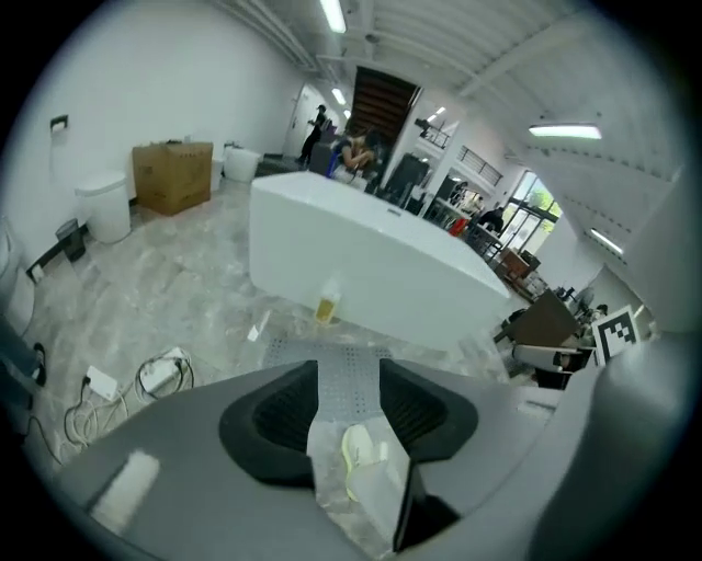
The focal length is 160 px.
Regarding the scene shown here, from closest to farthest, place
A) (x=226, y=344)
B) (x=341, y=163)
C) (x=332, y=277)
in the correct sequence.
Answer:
(x=226, y=344)
(x=332, y=277)
(x=341, y=163)

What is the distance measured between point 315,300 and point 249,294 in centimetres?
33.3

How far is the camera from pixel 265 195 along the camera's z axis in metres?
0.576

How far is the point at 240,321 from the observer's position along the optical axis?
605 mm

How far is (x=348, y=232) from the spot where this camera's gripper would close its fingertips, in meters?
0.565

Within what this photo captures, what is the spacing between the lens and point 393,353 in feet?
2.643

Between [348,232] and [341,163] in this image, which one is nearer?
[348,232]

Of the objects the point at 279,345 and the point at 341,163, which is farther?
the point at 341,163

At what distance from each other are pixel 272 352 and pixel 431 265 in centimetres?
71.9

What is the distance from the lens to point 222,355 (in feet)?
1.573

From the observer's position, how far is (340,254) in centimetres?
68.4

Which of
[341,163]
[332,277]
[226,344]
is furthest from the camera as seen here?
[341,163]

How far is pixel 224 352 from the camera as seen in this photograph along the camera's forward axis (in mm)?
492

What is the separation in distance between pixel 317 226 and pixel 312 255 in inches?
5.55

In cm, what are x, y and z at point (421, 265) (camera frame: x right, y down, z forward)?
(29.0, -5.9, 65.1)

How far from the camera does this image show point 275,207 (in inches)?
23.68

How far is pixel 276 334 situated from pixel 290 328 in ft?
0.213

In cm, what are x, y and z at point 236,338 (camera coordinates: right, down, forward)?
(-44.8, 22.7, 55.1)

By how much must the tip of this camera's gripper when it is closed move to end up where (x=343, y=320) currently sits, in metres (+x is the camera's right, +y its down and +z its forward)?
(-0.047, 0.156, 0.727)

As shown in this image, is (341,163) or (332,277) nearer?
(332,277)

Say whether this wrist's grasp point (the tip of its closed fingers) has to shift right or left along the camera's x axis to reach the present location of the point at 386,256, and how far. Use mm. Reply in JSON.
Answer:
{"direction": "right", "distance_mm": 135}

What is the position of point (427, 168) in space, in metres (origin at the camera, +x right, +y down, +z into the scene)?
(1.567, -2.320, 2.867)

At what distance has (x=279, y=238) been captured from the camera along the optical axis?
2.240 feet

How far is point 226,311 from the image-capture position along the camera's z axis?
0.606 metres

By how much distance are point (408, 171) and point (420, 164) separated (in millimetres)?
290

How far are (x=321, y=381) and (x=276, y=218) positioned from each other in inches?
26.16

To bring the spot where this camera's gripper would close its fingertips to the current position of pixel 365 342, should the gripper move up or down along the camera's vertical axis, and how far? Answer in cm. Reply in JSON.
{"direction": "down", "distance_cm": 25.2}
